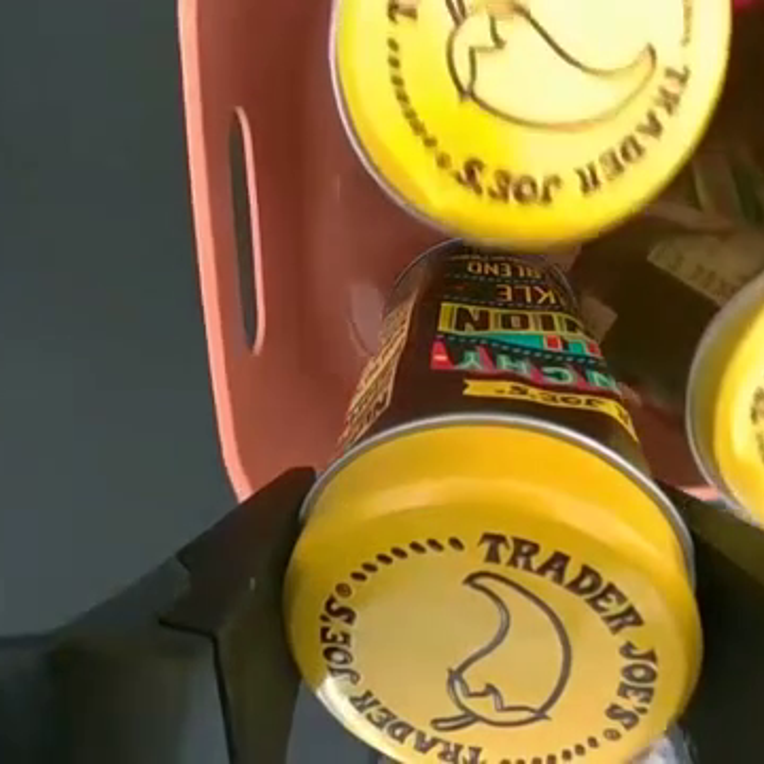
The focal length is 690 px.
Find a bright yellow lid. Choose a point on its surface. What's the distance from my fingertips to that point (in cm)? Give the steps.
Where the fingertips would meet: at (481, 501), depth ≈ 10.9 cm
Bright yellow lid: at (527, 105), depth ≈ 8.2 cm
Forward = object depth − fingertip depth = 8.2 − 10.9 = -2.7 cm
Right of the fingertips ≈ 0.3 cm
Down from the fingertips ≈ -5.2 cm
Total distance = √(forward² + right² + down²) = √((-2.7)² + 0.3² + (-5.2)²) = 5.9 cm
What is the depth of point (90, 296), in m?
0.20
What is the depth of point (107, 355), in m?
0.20
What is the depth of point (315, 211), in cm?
18.5
